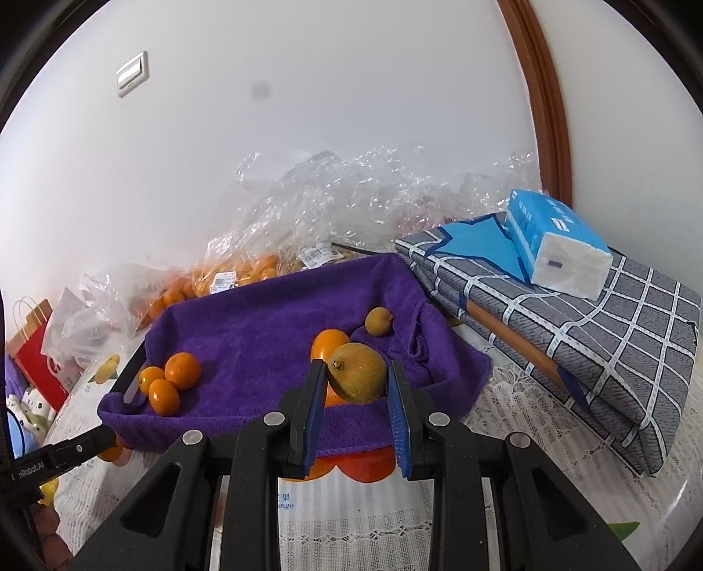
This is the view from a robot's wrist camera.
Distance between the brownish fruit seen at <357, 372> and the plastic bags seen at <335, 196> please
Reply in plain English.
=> They're about 35.1 cm apart.
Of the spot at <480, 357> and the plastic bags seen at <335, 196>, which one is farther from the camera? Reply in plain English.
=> Farther: the plastic bags seen at <335, 196>
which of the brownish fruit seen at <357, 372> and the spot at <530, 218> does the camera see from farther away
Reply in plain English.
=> The spot at <530, 218>, I'd say.
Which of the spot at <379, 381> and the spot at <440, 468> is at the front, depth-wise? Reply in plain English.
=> The spot at <440, 468>, by the look of it.
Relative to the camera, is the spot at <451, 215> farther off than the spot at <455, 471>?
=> Yes.
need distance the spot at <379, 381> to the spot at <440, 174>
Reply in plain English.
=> They're about 41.4 cm apart.
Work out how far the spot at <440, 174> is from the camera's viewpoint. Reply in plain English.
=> It's 41.4 cm away.
